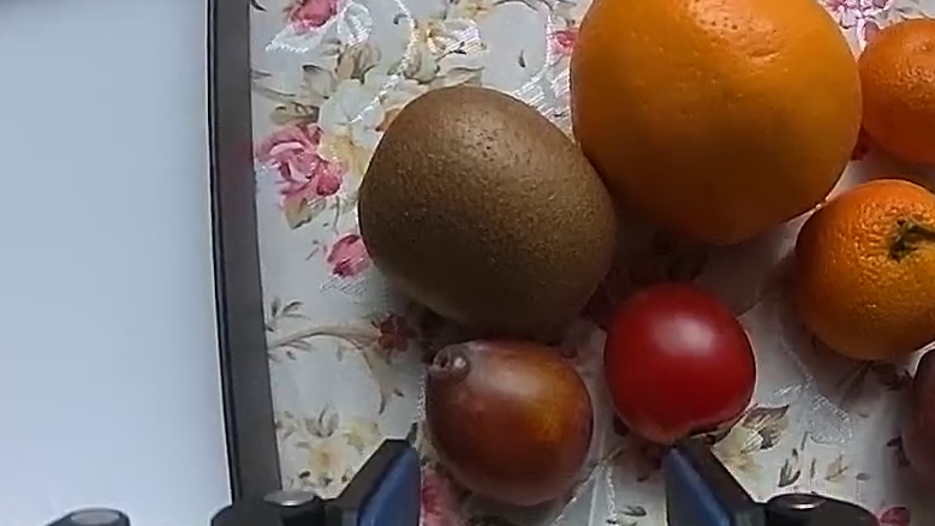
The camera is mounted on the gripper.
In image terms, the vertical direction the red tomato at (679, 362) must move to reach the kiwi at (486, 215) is up.
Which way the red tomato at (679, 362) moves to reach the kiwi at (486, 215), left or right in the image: left.
